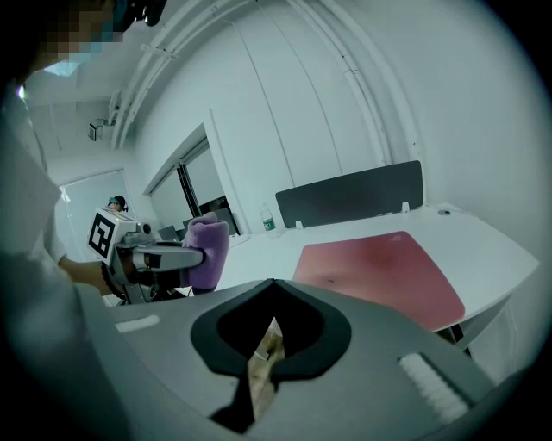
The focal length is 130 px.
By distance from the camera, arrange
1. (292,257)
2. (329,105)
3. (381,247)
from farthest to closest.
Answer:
(329,105), (292,257), (381,247)

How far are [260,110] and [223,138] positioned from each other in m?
0.353

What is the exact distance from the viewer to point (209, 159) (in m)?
1.216

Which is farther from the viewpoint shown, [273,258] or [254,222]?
[254,222]

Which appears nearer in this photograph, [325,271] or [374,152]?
[325,271]

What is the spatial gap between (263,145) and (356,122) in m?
0.588

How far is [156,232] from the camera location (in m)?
1.984

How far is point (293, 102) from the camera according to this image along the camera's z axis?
64.0 centimetres

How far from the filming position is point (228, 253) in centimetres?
77.0

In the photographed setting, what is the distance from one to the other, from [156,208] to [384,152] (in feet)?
10.455

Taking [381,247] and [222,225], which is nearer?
[222,225]

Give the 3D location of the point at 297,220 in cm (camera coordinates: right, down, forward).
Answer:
(13.2, 1.2, 77.6)

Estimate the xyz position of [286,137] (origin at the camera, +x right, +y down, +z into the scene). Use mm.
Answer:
(67, -504, 735)

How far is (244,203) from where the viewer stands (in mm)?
1009

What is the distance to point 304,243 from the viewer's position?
618mm

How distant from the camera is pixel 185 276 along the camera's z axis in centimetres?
16.3

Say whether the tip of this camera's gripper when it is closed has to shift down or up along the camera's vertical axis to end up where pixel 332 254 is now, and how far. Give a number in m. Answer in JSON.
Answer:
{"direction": "down", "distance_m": 0.085}

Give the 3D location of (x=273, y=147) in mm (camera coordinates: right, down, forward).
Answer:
(-14, -459, 787)

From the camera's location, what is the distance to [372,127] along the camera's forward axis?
480 mm

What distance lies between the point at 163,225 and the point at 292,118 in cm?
272.4

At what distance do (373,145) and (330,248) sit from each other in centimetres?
56.1

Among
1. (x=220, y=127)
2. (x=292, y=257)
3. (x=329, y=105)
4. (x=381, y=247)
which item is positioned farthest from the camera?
(x=220, y=127)

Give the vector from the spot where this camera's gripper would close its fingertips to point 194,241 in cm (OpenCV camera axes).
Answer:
(-10.7, -2.0, 5.7)

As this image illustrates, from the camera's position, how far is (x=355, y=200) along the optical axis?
609 mm

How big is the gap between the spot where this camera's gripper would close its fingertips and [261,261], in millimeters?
498

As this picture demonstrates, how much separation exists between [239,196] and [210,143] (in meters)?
0.518

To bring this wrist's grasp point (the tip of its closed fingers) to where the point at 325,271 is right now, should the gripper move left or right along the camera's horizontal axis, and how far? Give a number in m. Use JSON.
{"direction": "right", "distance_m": 0.168}
